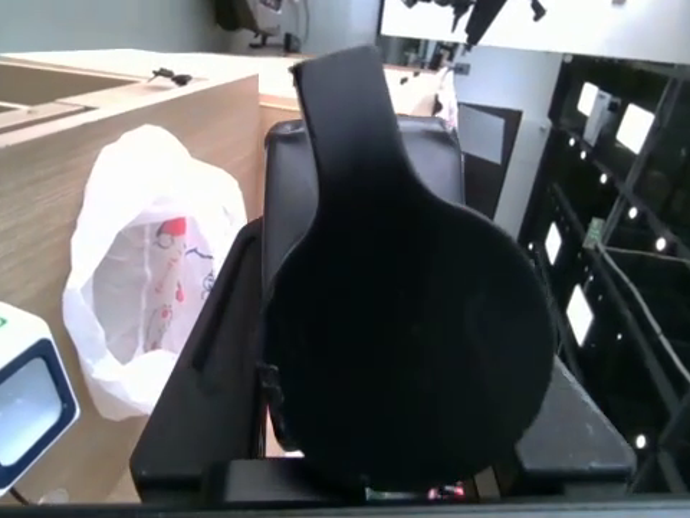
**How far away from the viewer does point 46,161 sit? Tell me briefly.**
Point 46,161 has a depth from the camera of 36.2 centimeters.

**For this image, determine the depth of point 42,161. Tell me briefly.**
The camera sees point 42,161 at a depth of 35.8 centimeters.

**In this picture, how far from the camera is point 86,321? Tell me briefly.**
From the viewpoint of this photo, point 86,321 is 40.9 centimeters away.

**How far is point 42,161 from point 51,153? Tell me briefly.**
In the real scene, point 42,161 and point 51,153 are separated by 1.2 centimeters, point to point.

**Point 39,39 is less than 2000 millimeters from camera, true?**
Yes.

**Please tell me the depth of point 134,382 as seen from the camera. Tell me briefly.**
Point 134,382 has a depth from the camera of 47.3 centimeters.

